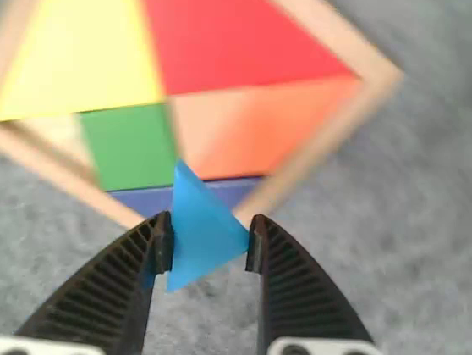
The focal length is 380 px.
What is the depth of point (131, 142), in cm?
15.4
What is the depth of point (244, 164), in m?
0.16
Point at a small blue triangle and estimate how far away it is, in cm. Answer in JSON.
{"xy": [211, 237], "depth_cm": 12.7}
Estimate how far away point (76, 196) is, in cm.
17.0
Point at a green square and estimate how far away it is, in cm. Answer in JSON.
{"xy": [130, 142], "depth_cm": 15.4}
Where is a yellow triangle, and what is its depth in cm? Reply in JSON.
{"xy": [84, 59], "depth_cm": 14.0}
